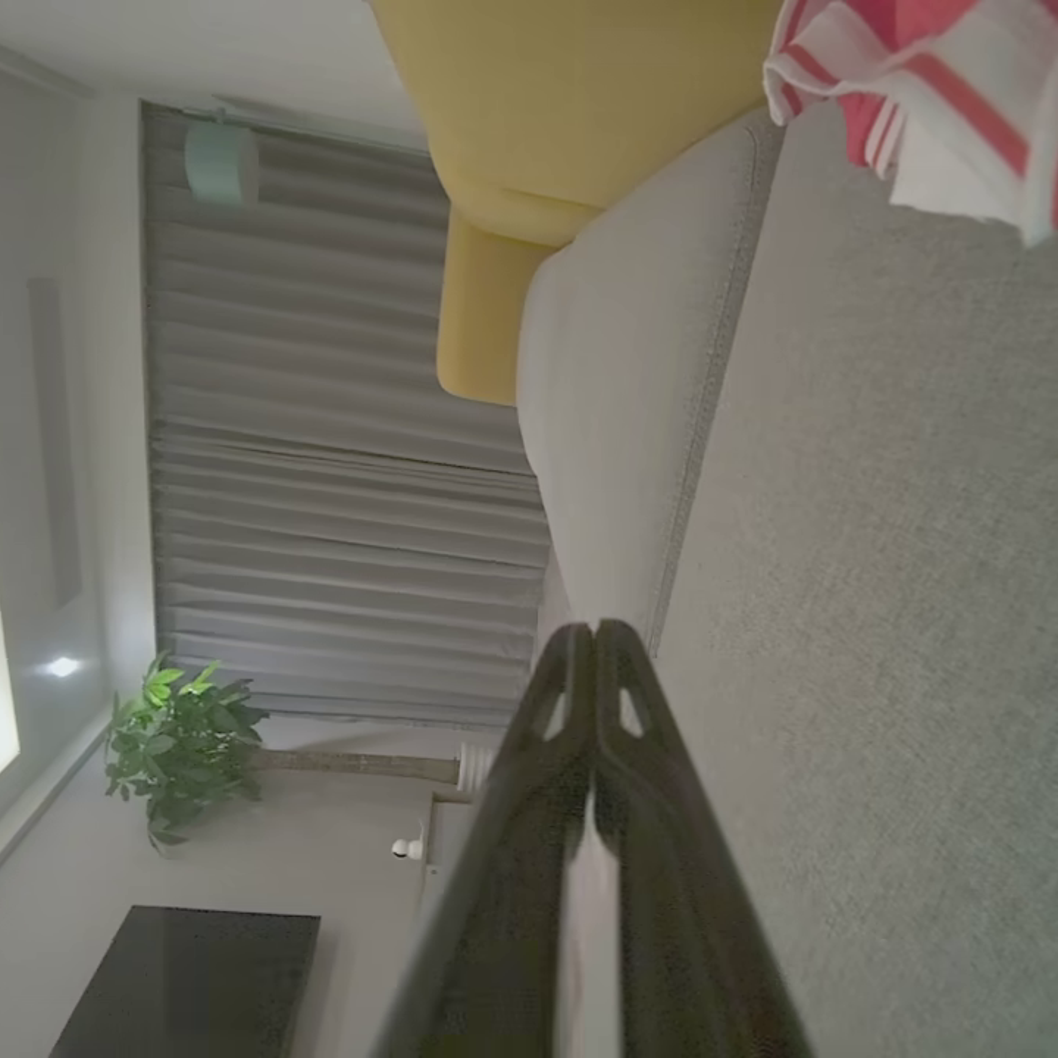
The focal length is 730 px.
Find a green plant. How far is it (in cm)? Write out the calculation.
Position in the image: (182, 739)
Edge pixels: (174, 843), (193, 672)
Apparent size = √((193 - 174)² + (843 - 672)²) = 172 px
Real size ≈ 75.4 cm
Distance = focal length · real size / apparent size = 730 · 75.4 / 172 = 320.0 cm
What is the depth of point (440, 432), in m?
3.553
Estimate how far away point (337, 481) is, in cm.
359.6
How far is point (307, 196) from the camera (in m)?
3.104
